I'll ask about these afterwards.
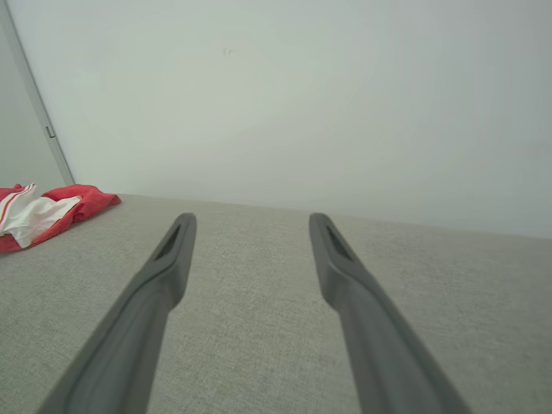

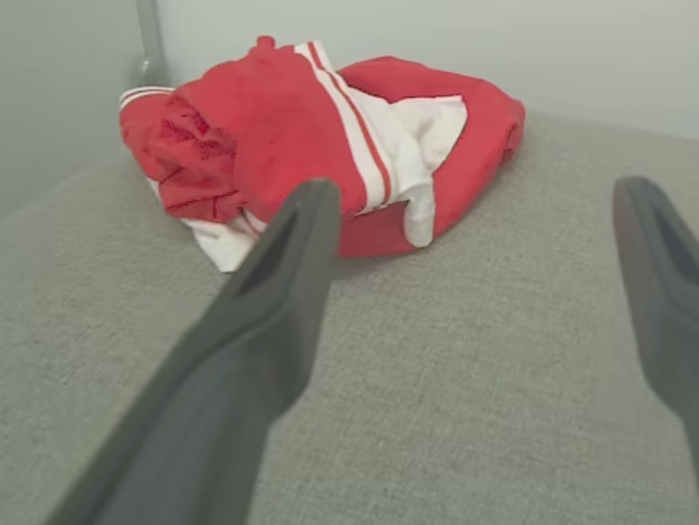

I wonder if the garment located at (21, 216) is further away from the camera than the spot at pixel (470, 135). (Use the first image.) no
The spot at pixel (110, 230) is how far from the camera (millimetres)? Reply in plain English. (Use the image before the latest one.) Depth: 418mm.
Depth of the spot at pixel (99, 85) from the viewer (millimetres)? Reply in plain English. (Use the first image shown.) Estimated at 705mm.
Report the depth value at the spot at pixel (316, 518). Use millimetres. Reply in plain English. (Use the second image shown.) Roughly 246mm from the viewpoint.
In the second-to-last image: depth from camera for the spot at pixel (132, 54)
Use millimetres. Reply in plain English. Around 637mm.
